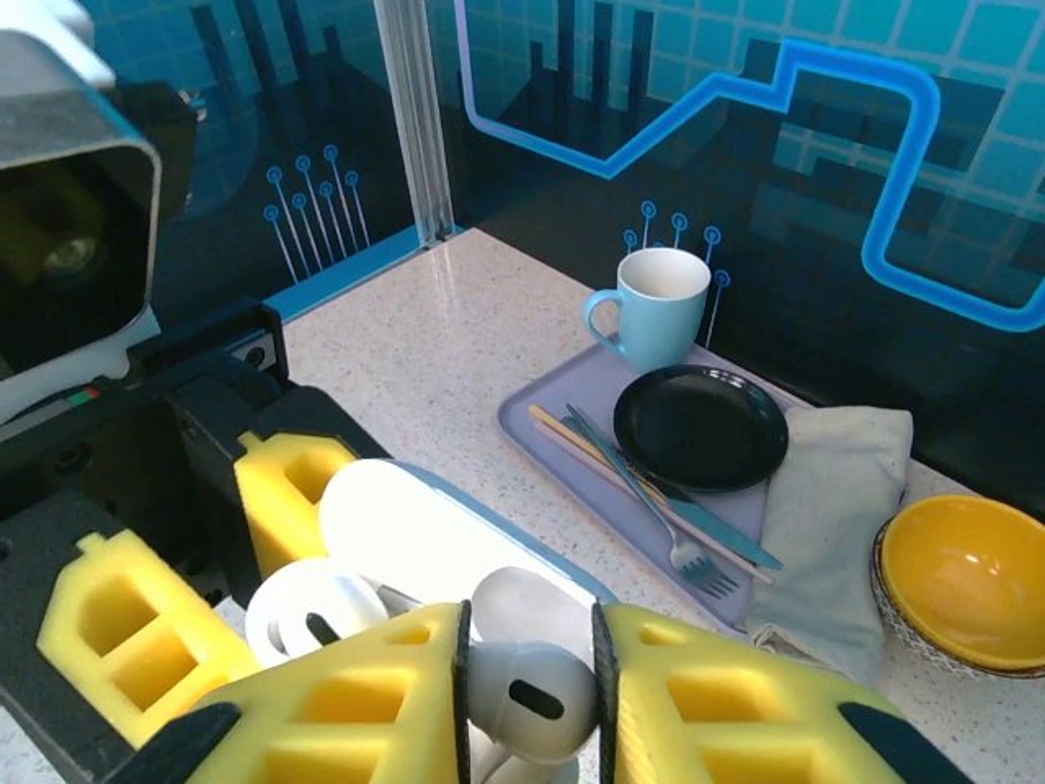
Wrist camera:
(1) Tell me the width of the black plate seen at (702, 428) in the real world.
[a] 14.7 cm
[b] 21.0 cm
Solution: [a] 14.7 cm
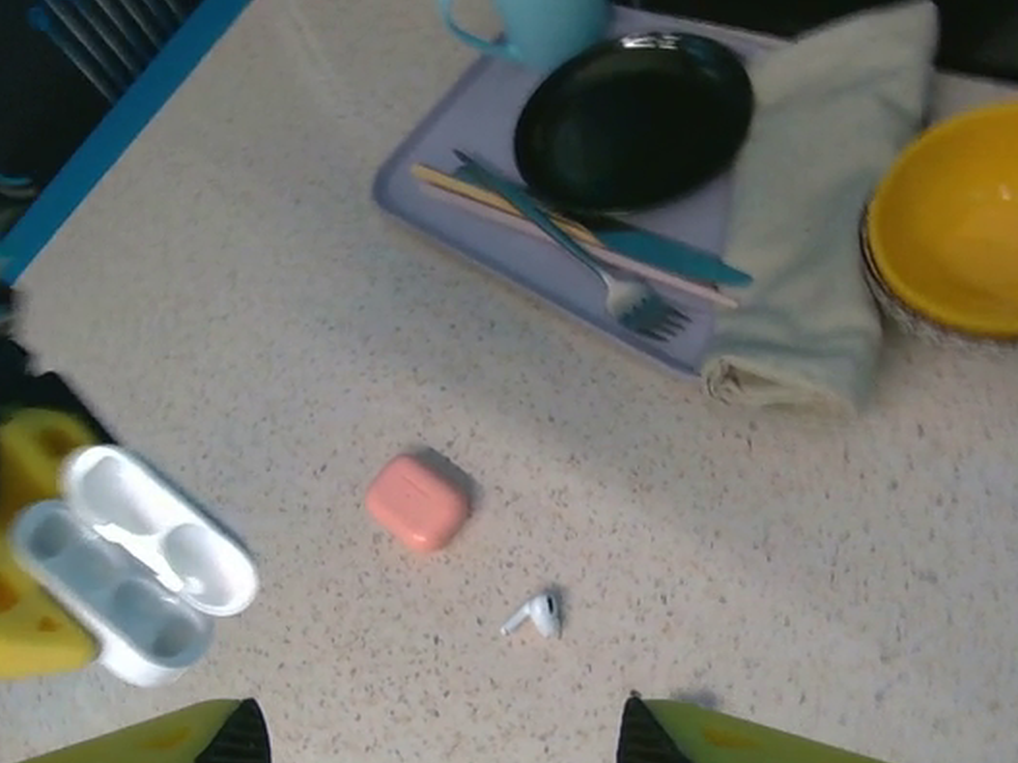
(2) Tell me the width of the pink case seen at (416, 505) in the real world.
[a] 5.7 cm
[b] 2.7 cm
Solution: [a] 5.7 cm
